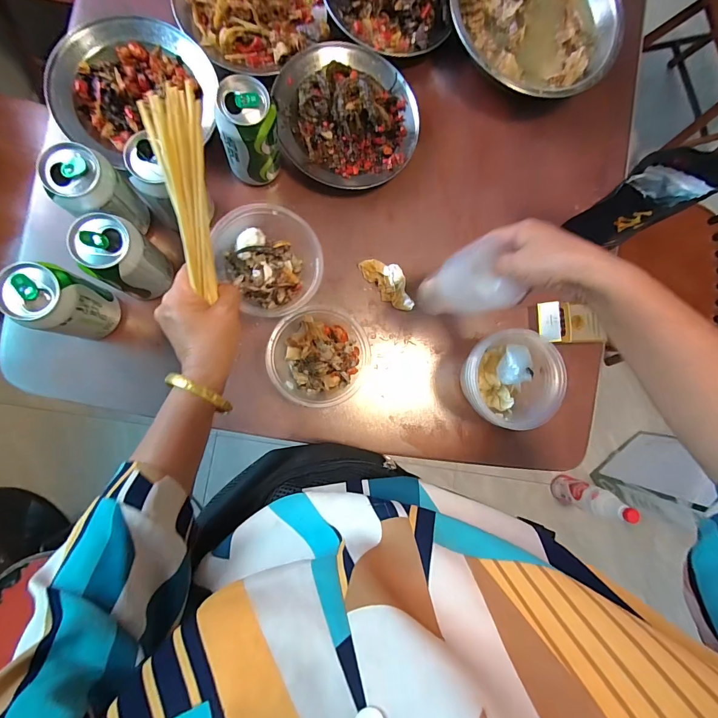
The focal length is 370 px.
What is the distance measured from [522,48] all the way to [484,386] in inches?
19.07

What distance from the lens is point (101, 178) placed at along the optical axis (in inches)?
14.32

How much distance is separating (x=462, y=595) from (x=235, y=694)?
0.369 ft

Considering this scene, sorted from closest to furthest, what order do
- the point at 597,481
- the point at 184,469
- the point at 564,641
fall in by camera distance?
the point at 564,641 → the point at 184,469 → the point at 597,481

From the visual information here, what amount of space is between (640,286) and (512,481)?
117.5 centimetres

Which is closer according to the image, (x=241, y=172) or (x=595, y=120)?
(x=241, y=172)

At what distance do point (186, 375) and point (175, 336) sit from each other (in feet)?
0.131

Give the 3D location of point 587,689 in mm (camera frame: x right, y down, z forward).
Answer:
(92, 133, 150)

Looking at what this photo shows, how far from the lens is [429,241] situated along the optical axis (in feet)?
1.710

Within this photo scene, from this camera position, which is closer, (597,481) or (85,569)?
(85,569)

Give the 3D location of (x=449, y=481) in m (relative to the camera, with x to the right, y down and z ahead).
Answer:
(0.315, 0.425, 1.295)

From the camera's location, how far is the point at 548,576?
0.624 ft

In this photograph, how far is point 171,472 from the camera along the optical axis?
0.290 meters

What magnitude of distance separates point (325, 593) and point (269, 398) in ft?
1.019

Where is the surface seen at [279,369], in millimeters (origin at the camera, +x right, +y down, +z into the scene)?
(-100, 13, 471)

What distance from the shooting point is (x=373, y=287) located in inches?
19.88

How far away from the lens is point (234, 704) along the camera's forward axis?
157 millimetres

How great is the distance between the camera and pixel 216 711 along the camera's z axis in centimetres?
15.8

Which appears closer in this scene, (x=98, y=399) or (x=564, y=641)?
(x=564, y=641)

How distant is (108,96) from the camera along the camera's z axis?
453 millimetres

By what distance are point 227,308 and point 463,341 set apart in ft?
1.054

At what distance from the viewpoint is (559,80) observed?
525 mm

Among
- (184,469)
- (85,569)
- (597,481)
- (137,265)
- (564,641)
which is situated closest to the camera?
(564,641)
